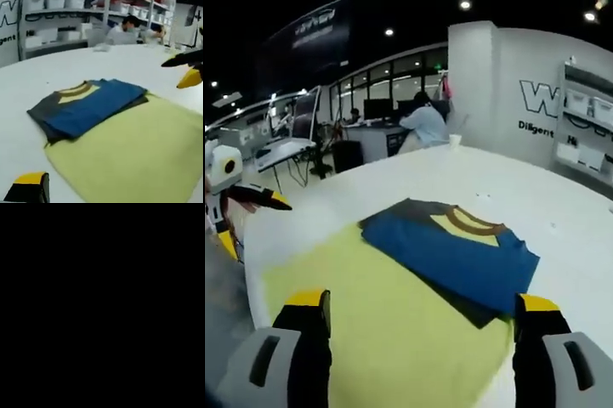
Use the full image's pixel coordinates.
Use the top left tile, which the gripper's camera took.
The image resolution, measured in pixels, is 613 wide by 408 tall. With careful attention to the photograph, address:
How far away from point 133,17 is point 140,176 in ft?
6.793

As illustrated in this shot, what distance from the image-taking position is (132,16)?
1.761 metres

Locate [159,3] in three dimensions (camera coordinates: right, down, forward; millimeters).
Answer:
(1770, -3455, 3813)

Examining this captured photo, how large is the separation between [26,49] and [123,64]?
1660 mm

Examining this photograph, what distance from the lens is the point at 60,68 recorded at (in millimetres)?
697

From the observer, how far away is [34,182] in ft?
0.279

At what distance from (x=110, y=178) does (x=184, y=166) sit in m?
0.132

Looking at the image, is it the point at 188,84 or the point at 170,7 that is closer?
the point at 188,84

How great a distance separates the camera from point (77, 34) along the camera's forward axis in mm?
2319

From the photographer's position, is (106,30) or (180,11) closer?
(106,30)

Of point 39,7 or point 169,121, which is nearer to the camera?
point 169,121

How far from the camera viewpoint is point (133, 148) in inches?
9.93

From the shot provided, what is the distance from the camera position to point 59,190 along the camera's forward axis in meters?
0.180

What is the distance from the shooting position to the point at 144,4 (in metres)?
3.315

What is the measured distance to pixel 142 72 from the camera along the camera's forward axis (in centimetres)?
64.7

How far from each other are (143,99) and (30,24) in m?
2.594

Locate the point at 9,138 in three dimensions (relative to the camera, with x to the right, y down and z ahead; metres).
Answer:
(-0.215, 0.076, 0.270)
